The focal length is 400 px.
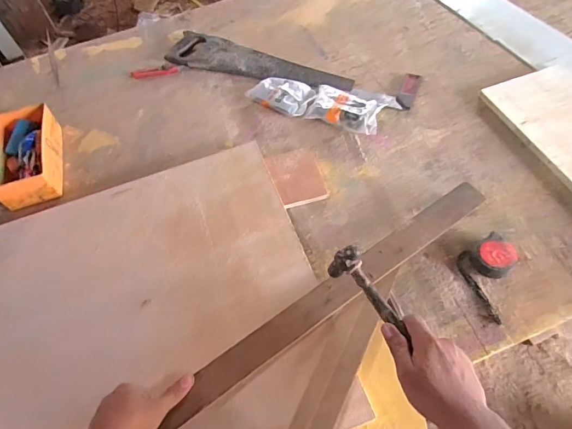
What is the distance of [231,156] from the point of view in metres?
0.875

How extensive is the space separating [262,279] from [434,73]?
0.698 meters

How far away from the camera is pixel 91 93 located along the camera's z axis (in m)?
1.095

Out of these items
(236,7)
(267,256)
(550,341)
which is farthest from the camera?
(550,341)

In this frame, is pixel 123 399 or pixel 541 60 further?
pixel 541 60

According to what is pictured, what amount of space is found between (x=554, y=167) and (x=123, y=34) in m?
1.219

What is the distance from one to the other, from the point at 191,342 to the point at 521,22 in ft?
3.840

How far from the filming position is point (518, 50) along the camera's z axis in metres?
1.051

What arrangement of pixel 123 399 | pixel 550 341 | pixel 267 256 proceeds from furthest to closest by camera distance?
pixel 550 341
pixel 267 256
pixel 123 399

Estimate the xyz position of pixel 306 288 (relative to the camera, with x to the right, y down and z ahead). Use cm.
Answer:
(3.3, 12.4, 67.3)

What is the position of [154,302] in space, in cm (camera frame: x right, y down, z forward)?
(-22.8, 15.2, 68.6)

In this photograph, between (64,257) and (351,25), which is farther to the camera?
(351,25)

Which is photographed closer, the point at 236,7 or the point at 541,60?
the point at 541,60

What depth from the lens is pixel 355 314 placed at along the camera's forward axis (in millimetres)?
631

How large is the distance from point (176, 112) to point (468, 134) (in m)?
0.696

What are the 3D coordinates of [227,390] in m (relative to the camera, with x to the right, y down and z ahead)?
(-0.088, 0.264, 0.594)

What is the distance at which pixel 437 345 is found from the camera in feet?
1.589

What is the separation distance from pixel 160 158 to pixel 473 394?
0.776 meters

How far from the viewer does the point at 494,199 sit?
0.803 meters

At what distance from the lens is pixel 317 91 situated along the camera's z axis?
3.210 ft

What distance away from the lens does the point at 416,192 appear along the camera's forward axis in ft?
2.685

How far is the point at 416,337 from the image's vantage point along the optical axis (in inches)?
20.09

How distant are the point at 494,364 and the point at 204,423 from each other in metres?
1.192
